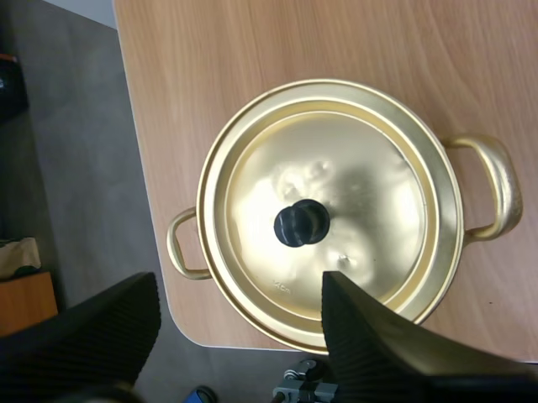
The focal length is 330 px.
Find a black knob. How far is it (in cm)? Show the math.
Pixel: (302, 225)
Opposite edges: (274, 229), (328, 217)
Span in the image = sqrt((328 - 274)^2 + (229 - 217)^2) = 55 px
Real span ≈ 3.2 cm
Distance from the camera = focal length * real span / span in the image = 330 * 3.2 / 55 = 19.2 cm
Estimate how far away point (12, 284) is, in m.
1.518
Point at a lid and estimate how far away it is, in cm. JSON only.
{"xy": [328, 211], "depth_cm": 20.1}
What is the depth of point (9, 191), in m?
1.859
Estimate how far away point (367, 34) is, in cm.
24.9
